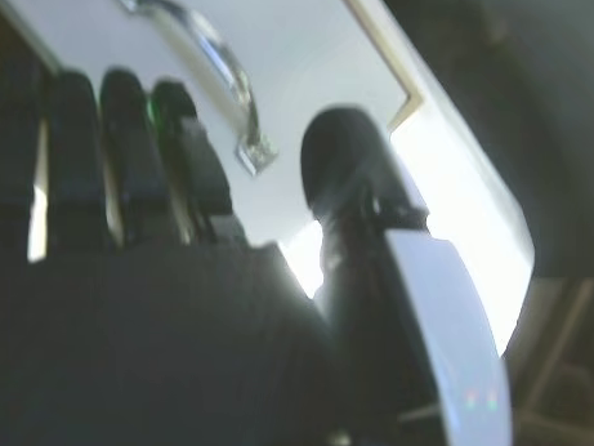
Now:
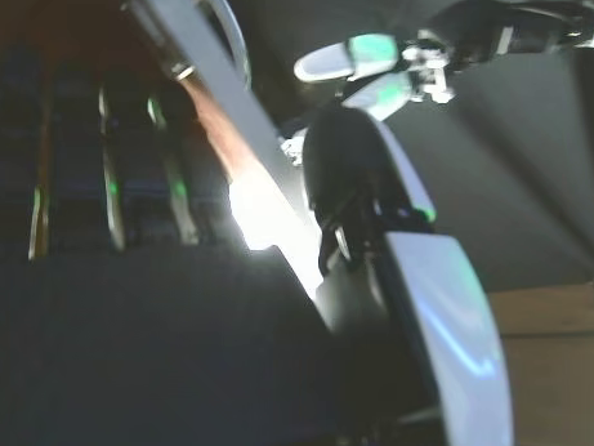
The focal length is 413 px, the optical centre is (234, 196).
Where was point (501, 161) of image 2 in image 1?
out of view
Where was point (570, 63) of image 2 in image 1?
out of view
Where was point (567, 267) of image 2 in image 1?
out of view
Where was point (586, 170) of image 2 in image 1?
out of view
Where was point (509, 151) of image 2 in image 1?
out of view
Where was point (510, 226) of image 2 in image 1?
out of view
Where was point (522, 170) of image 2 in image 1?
out of view
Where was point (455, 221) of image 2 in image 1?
out of view
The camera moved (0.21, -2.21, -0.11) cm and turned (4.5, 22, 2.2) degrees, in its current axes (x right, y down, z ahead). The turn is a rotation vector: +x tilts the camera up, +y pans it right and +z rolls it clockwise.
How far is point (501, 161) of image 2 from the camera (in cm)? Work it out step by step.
Match in image 1: out of view, so can't triangulate
Depth: about 74.8 cm
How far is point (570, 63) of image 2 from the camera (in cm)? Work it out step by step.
Match in image 1: out of view, so can't triangulate
Depth: about 62.7 cm
